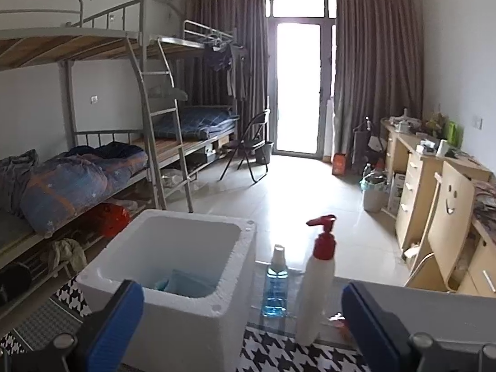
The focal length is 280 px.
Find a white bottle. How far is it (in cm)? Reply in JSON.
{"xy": [315, 288], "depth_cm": 32.3}
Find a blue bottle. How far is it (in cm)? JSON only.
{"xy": [277, 274], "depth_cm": 39.2}
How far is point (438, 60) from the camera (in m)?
2.126
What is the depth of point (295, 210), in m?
2.441
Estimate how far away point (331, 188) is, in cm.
288.4
